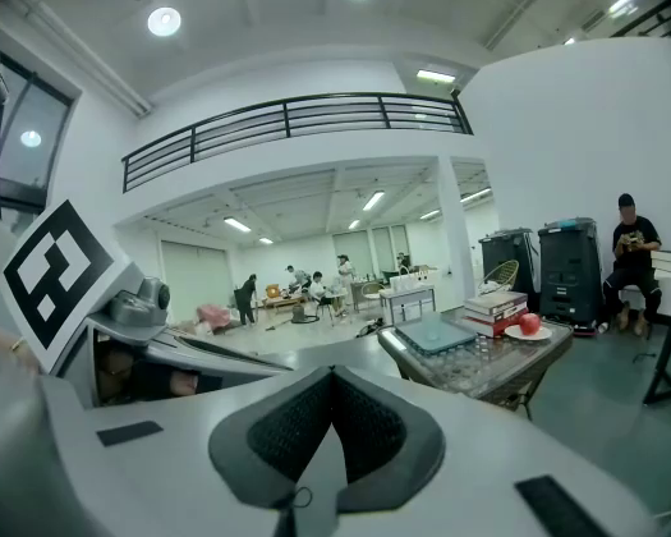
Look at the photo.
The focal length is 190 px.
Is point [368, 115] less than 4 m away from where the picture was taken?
yes
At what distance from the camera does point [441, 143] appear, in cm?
249.1 cm
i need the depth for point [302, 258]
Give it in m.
5.394 m
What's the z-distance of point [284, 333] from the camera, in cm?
401.3 cm
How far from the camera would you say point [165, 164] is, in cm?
229.8 cm
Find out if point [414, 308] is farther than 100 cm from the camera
yes
